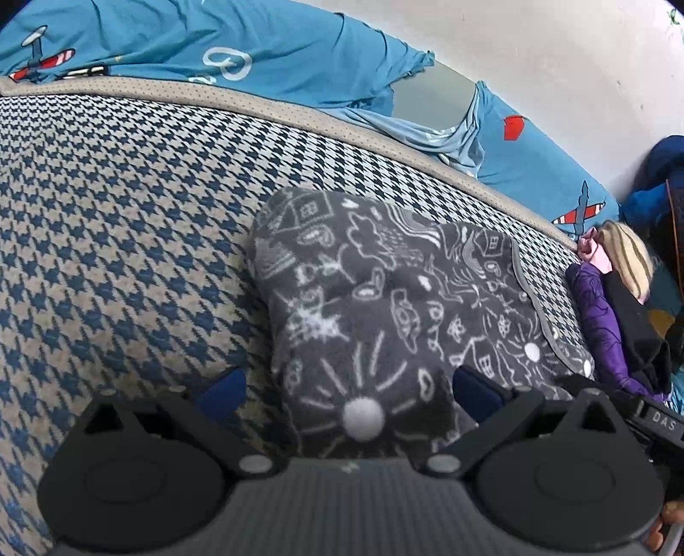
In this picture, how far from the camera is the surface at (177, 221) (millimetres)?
224mm.
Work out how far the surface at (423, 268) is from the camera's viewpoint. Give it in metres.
0.173m.
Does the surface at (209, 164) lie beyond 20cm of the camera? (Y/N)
Y.
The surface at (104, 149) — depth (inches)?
8.9in.
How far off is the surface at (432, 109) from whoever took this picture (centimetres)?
42.7cm.
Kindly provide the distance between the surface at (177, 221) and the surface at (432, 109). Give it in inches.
16.0in.
